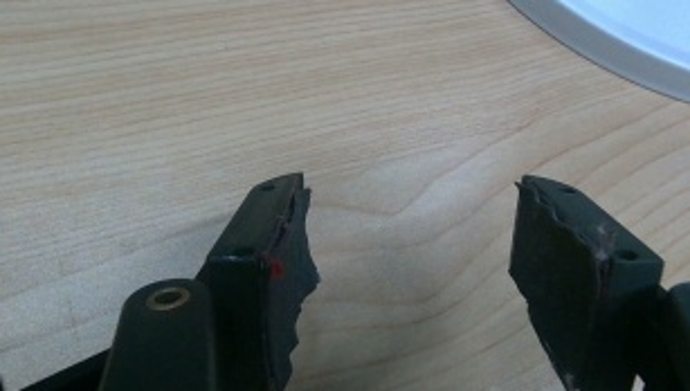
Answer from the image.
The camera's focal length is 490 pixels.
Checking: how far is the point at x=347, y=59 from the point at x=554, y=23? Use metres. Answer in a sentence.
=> The distance is about 0.078 metres.
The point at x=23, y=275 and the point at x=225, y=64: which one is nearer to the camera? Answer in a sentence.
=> It's the point at x=23, y=275.
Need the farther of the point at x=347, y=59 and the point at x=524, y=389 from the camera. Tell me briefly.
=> Probably the point at x=347, y=59.
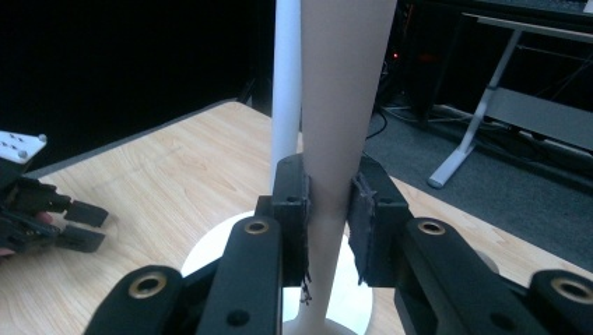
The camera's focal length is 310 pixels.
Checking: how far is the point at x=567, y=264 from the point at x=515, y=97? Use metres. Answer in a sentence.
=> The distance is about 1.249 metres.
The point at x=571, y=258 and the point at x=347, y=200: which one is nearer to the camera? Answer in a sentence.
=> It's the point at x=347, y=200.
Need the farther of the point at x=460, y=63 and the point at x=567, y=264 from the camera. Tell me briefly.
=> Probably the point at x=460, y=63.
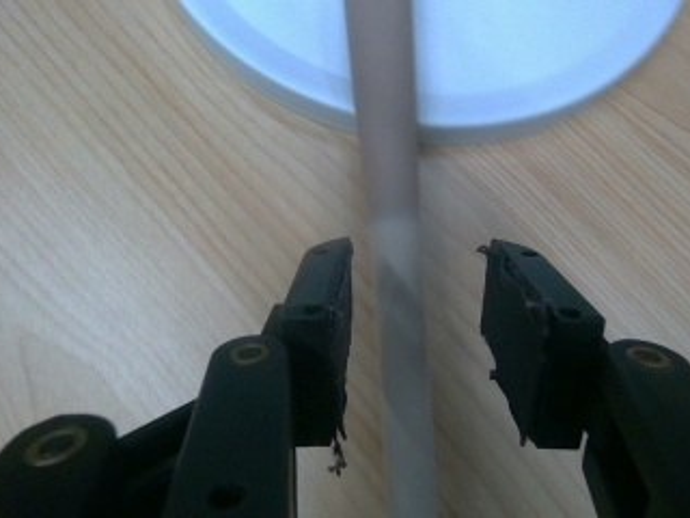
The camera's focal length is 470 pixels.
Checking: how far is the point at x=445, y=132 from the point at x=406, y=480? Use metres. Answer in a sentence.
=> The distance is about 0.106 metres.
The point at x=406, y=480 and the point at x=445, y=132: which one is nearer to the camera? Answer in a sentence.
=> It's the point at x=406, y=480.
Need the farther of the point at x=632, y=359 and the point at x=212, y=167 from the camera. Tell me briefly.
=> Probably the point at x=212, y=167.
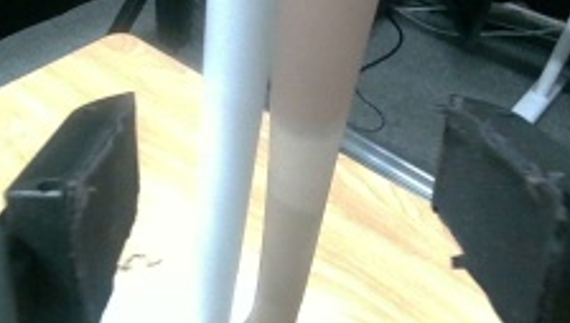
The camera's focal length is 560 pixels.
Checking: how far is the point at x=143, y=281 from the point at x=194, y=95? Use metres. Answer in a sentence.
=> The distance is about 0.232 metres.
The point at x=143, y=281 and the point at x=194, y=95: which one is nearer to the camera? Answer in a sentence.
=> It's the point at x=143, y=281.
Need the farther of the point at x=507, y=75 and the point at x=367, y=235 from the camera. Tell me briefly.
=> Probably the point at x=507, y=75.
